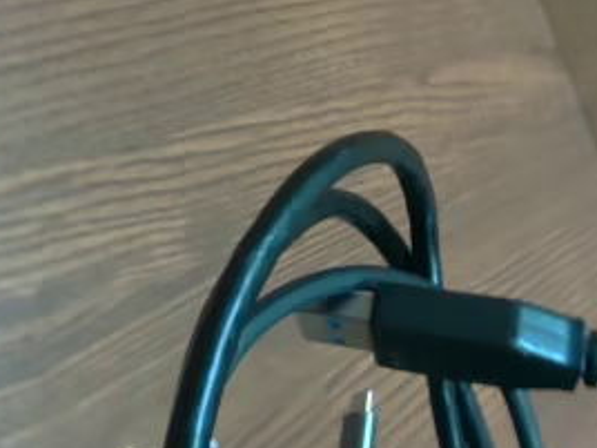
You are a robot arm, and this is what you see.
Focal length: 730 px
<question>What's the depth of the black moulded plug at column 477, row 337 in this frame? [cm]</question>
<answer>13.0</answer>
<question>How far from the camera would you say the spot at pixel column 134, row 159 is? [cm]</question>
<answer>38.0</answer>
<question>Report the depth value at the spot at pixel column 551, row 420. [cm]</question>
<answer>60.1</answer>
